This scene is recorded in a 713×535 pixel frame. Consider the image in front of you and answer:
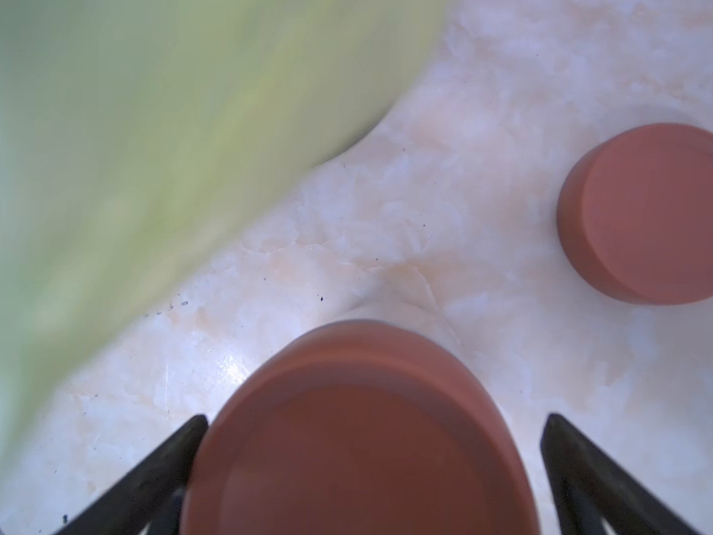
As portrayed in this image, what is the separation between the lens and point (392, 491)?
0.235ft

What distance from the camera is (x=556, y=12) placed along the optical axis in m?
0.173

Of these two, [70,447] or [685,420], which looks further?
[70,447]

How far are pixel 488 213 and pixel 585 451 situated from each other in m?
0.123

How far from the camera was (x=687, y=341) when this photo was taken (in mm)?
160

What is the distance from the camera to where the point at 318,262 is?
0.196 m

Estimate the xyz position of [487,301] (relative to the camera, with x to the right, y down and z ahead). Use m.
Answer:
(0.071, 0.016, 0.178)

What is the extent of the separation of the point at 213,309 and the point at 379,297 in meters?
0.099

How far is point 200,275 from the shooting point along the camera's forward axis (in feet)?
0.683

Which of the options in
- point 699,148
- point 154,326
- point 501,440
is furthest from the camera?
point 154,326

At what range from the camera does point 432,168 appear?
185mm

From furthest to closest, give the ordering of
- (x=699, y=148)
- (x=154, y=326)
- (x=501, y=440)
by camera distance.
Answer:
(x=154, y=326) → (x=699, y=148) → (x=501, y=440)

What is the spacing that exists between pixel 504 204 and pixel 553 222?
0.027 meters

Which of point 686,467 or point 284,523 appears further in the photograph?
point 686,467

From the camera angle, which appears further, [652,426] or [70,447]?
[70,447]

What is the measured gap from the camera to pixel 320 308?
0.195 metres

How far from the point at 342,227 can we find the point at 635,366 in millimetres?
167

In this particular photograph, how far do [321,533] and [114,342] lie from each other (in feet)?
0.662

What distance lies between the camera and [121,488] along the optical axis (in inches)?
2.91

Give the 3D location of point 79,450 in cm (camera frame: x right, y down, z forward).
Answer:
(-16.8, 10.4, 22.1)

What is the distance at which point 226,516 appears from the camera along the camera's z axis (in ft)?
0.250

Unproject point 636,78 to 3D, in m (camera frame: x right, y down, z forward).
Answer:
(0.150, -0.094, 0.165)

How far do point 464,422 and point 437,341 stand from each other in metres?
0.116
